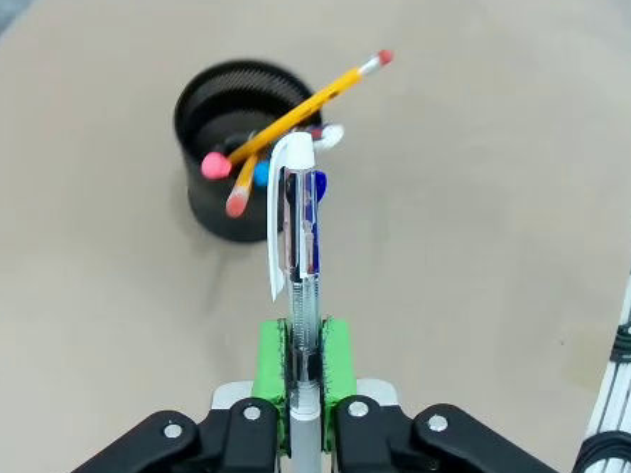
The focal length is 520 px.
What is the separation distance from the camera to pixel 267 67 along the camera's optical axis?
0.285m

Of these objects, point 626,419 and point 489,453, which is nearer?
point 489,453

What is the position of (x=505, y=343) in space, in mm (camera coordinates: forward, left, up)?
(356, -139, -79)

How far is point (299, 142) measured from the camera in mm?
123

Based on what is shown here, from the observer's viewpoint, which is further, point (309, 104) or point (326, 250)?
point (326, 250)

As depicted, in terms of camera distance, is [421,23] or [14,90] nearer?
[14,90]

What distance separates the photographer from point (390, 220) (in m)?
0.374

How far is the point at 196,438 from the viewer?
9.9 cm

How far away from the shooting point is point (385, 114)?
1.331 feet

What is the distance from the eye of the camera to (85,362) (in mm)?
308

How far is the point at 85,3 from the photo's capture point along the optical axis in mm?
402

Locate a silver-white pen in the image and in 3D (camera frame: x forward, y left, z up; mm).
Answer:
(296, 240), at (127, 5, -1)

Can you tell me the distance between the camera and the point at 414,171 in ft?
1.287

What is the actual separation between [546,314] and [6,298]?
1.300ft

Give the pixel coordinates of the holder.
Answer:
(235, 149)

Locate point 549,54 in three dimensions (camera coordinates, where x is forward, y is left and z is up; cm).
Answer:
(46.5, -24.0, 18.1)

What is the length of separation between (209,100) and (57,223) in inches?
5.82

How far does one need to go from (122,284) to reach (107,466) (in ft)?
0.848

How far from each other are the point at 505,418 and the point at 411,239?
148mm
